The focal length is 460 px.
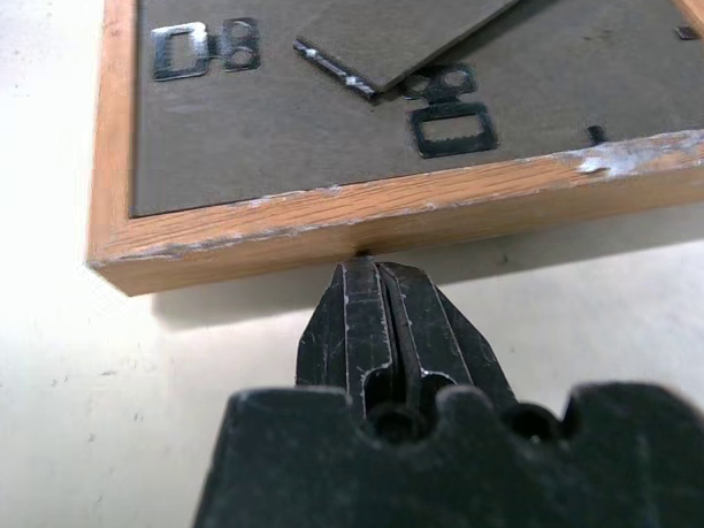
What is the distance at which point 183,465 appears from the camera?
0.099 m

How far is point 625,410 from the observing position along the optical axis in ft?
0.170

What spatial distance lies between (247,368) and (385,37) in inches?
3.39

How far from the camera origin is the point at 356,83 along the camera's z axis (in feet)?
0.340

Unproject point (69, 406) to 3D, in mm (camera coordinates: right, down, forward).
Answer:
(-66, 33, 104)

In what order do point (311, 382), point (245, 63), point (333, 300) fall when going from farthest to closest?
point (245, 63), point (333, 300), point (311, 382)

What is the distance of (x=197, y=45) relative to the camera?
12.6 centimetres

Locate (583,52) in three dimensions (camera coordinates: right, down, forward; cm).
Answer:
(6.5, -5.9, 12.6)

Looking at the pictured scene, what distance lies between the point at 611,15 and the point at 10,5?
0.207 metres

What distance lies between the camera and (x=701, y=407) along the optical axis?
0.106 meters

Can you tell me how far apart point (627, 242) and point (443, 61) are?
7.0 cm

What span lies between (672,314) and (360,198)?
8.5 cm

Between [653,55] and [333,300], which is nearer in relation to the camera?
[333,300]

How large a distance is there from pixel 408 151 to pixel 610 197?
47mm

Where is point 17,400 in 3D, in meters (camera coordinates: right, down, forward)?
(-0.078, 0.032, 0.104)

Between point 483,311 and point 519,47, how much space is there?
0.075 m

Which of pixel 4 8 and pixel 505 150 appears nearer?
pixel 505 150

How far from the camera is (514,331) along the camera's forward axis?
0.113 meters

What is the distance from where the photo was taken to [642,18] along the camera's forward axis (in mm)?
131

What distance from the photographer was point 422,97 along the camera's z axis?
0.358 ft

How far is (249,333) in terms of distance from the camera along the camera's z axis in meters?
0.110

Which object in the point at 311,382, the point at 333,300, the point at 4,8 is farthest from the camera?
the point at 4,8
